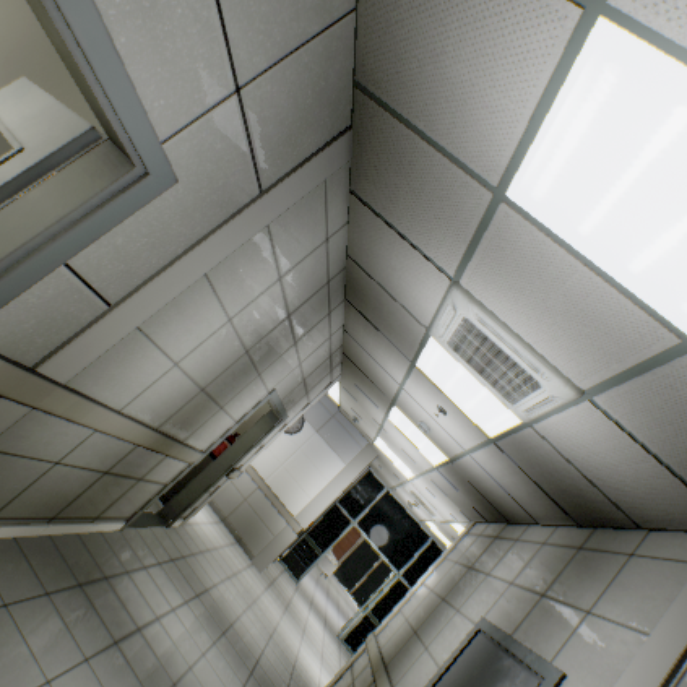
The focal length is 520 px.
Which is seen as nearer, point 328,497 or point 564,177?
point 564,177

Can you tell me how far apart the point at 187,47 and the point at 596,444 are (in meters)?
3.27

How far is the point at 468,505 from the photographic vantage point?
802cm

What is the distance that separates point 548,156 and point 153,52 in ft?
5.04

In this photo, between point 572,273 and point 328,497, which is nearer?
point 572,273

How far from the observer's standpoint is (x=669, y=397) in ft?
8.48

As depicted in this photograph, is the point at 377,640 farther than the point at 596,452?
Yes

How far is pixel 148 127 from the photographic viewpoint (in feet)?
6.03

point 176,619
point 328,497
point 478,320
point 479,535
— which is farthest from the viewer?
point 328,497

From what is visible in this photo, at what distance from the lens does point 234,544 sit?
10.5 m

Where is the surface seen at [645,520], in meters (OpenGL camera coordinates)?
(2.01, -1.15, -3.78)

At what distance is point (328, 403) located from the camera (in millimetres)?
11835

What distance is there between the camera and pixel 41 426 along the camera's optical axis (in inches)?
117

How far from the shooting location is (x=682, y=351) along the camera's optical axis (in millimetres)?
2308

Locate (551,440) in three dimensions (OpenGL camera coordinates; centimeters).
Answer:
(152, -68, -403)

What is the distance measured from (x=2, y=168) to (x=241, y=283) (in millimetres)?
1636

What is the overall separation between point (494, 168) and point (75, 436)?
9.79 ft

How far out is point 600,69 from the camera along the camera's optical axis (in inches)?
62.8

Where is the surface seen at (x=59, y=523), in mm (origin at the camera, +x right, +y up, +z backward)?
(-2305, -1424, -4323)

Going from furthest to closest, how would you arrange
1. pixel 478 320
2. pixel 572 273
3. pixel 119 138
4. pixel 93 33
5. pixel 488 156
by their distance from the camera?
1. pixel 478 320
2. pixel 572 273
3. pixel 488 156
4. pixel 119 138
5. pixel 93 33

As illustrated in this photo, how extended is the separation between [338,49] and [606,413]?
98.7 inches

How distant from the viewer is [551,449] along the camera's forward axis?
4.14 metres

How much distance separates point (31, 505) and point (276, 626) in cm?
627
